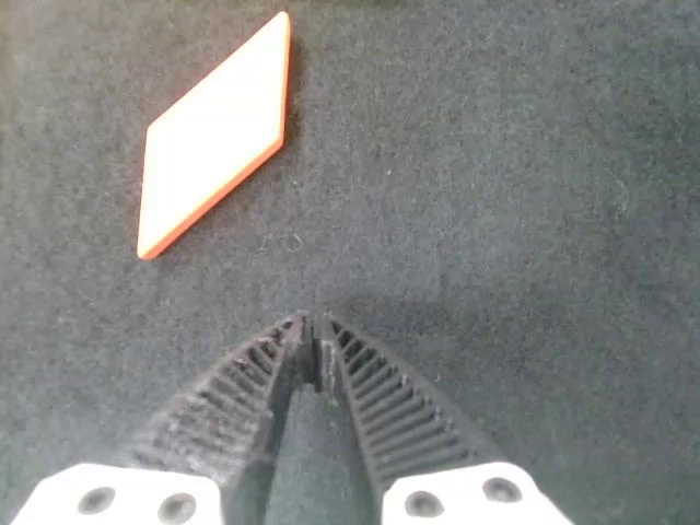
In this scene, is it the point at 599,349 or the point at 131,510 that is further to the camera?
the point at 599,349

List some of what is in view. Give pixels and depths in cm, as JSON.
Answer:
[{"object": "orange parallelogram", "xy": [216, 131], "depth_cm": 13.3}]

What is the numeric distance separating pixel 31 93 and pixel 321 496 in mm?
134

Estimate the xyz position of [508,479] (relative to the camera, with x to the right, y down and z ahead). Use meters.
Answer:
(0.026, 0.035, 0.078)

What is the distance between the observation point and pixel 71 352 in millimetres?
132

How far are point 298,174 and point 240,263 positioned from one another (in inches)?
1.15

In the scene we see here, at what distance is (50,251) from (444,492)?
4.60 inches

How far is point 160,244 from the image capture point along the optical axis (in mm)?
132

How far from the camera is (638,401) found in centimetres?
13.1

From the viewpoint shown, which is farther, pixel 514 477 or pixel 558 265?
pixel 558 265

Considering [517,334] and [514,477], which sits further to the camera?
[517,334]

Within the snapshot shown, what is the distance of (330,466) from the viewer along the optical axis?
0.13m

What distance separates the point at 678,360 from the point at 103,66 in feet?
0.57

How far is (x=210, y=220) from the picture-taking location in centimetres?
13.6

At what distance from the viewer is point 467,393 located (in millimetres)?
132

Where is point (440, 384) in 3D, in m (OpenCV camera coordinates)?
(0.026, 0.035, 0.133)

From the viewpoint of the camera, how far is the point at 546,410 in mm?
132

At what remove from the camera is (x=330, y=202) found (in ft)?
0.45
